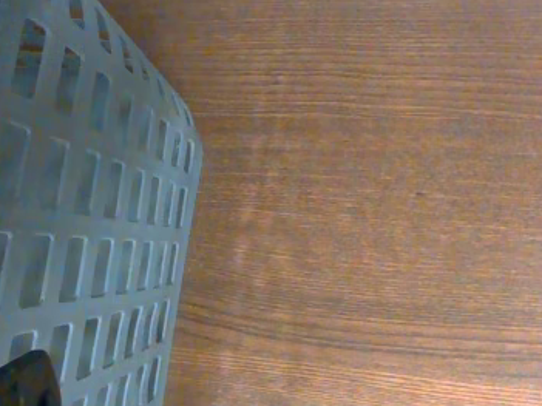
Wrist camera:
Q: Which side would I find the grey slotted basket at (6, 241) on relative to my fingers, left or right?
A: left
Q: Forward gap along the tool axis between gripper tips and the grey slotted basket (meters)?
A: 0.074 m
